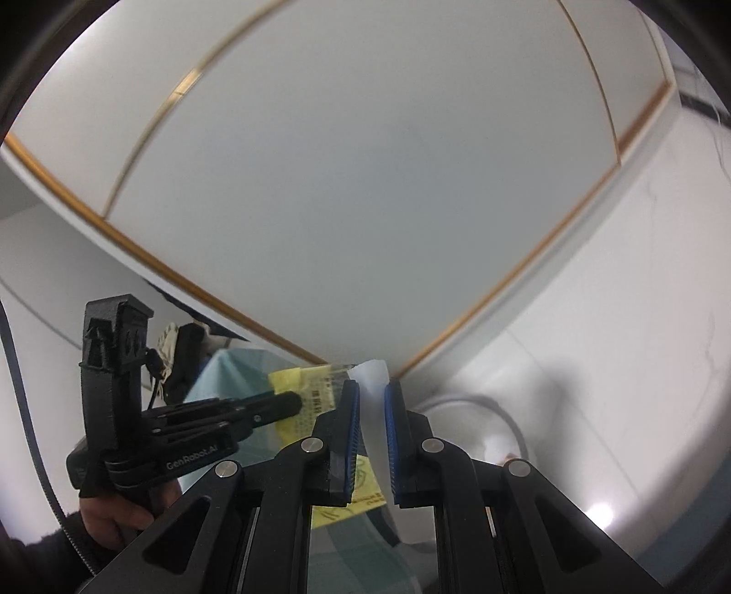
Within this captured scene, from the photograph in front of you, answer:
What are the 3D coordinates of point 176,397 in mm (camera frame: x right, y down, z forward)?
(-1054, 438, 1206)

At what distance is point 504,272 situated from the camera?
17.61 inches

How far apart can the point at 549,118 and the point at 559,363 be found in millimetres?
423

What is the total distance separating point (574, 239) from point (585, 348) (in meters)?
0.227

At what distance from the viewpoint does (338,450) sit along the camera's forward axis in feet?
0.249

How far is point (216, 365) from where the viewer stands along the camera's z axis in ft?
1.245

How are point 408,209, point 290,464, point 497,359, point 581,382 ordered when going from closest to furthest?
point 290,464 < point 408,209 < point 581,382 < point 497,359

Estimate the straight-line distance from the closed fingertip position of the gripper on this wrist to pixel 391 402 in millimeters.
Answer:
29

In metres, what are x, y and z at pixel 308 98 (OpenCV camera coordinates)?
(-0.066, -0.225, 0.222)

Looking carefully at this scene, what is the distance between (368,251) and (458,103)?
230 millimetres

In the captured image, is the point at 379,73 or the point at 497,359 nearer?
the point at 379,73

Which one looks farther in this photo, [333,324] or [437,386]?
[437,386]

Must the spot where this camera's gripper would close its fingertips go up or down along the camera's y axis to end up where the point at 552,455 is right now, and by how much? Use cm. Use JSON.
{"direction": "down", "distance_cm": 19.7}

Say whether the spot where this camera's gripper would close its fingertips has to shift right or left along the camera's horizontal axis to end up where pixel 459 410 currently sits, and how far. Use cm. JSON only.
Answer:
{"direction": "right", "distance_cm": 11.2}

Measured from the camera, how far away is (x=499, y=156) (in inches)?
12.52

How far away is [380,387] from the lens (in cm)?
12.6

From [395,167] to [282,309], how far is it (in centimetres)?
23.3

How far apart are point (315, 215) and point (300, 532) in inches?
12.22

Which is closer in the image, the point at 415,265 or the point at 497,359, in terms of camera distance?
the point at 415,265

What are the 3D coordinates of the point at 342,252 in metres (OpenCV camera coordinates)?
(-0.036, -0.079, 0.344)

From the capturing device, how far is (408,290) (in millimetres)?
411

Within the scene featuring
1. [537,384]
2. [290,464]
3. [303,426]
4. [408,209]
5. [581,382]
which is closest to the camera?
[290,464]

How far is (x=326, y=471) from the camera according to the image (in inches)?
2.72

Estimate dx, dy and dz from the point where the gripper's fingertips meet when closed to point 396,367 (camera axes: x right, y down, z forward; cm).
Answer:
(4.4, 5.6, 37.7)

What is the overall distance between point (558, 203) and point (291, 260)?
45.5cm

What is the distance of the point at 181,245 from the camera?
0.268 meters

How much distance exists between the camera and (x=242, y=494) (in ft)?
0.185
